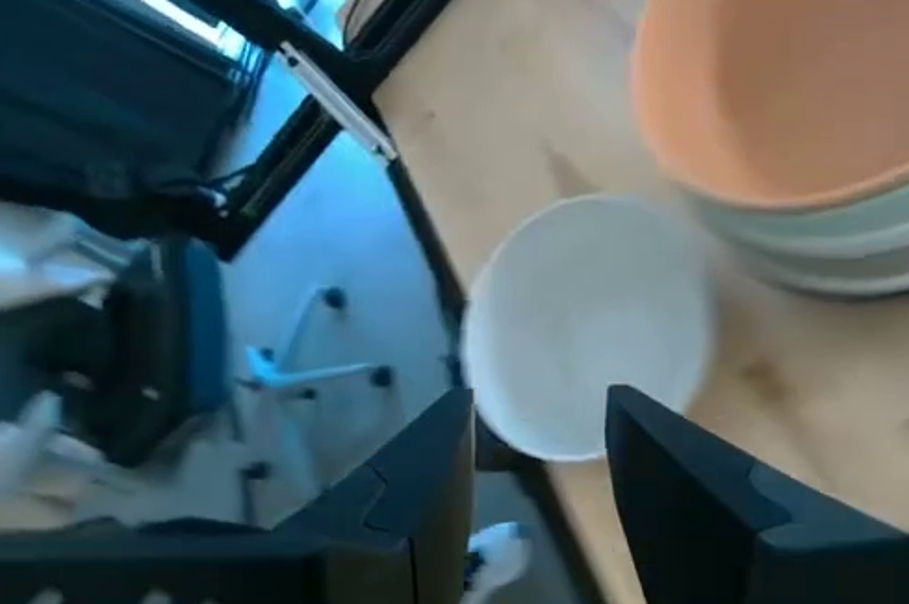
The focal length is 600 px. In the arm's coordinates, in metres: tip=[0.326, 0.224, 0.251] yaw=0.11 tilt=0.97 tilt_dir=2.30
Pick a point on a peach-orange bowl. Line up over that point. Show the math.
Peach-orange bowl: at (850, 102)
Going straight down, the gripper lands at: (852, 492)
Offset right in the picture ≈ 0.045 m
Offset up in the picture ≈ 0.155 m
Picture right, in the arm's axes = (cos(yaw), sin(yaw)) = (cos(0.11), sin(0.11)) = (0.994, 0.110)
Picture up, in the arm's axes = (-sin(yaw), cos(yaw)) = (-0.110, 0.994)
Move = offset right × picture right + offset up × picture up = 0.045 × (0.994, 0.110) + 0.155 × (-0.110, 0.994) = (0.028, 0.159) m
Goal = tip + move = (0.326, 0.224) + (0.028, 0.159) = (0.354, 0.383) m
Length of the move = √(0.028² + 0.159²) = 0.161 m
Lined up before moving (within 0.02 m)? 0.161 ≥ 0.02, so no
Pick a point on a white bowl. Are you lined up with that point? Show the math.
White bowl: at (590, 352)
Going straight down, the gripper lands at: (852, 492)
Offset right in the picture ≈ -0.133 m
Offset up in the picture ≈ 0.095 m
Picture right, in the arm's axes = (cos(yaw), sin(yaw)) = (cos(0.11), sin(0.11)) = (0.994, 0.110)
Picture up, in the arm's axes = (-sin(yaw), cos(yaw)) = (-0.110, 0.994)
Move = offset right × picture right + offset up × picture up = -0.133 × (0.994, 0.110) + 0.095 × (-0.110, 0.994) = (-0.143, 0.080) m
Goal = tip + move = (0.326, 0.224) + (-0.143, 0.080) = (0.183, 0.304) m
Length of the move = √((-0.143)² + 0.080²) = 0.164 m
Lined up (within 0.02 m)? 0.164 ≥ 0.02, so no
